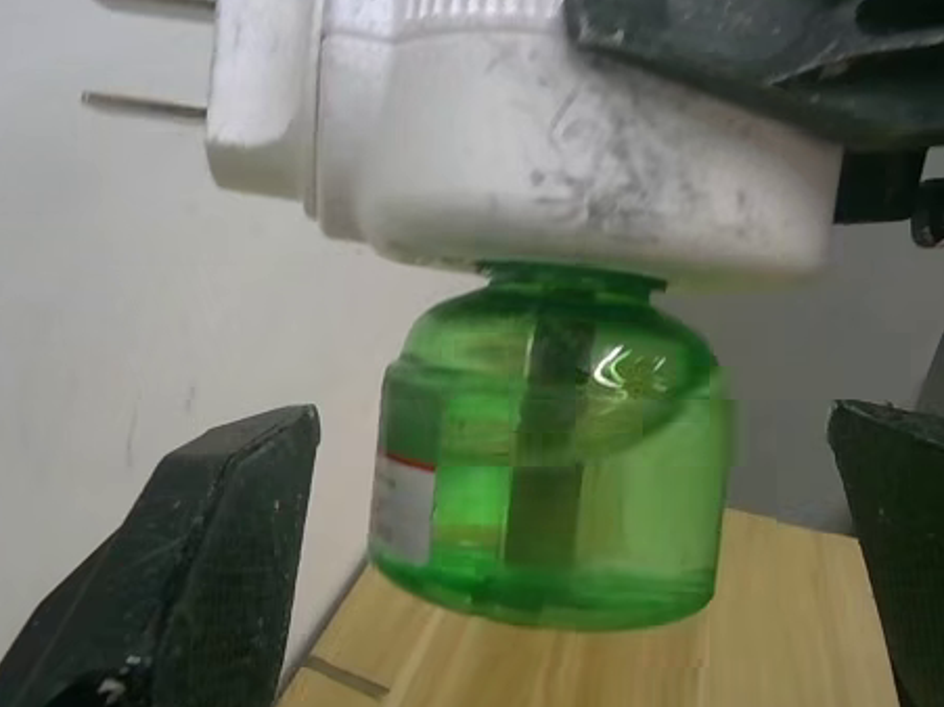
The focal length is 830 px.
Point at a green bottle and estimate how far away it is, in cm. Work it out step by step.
Position in the image: (557, 419)
Edge pixels: (381, 430), (727, 463)
Size in the image = √((727 − 381)² + (463 − 430)²) = 348 px
Physical size ≈ 3.8 cm
Depth = focal length × physical size / size in the image = 830 × 3.8 / 348 = 9.1 cm
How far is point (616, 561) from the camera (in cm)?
8.6
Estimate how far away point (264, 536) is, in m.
0.082
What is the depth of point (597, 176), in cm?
7.0
